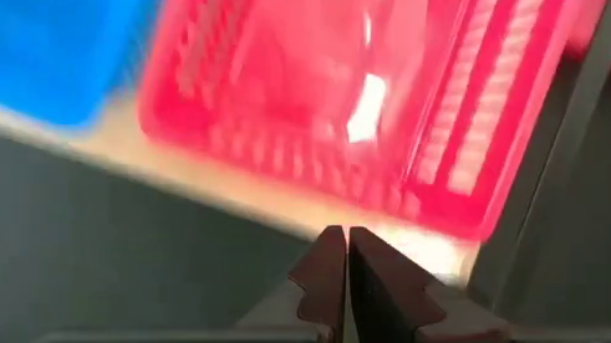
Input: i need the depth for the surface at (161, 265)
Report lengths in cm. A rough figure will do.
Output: roughly 32 cm
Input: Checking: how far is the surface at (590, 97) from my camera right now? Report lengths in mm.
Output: roughly 149 mm
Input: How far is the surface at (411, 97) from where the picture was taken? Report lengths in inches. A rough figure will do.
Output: roughly 11 in
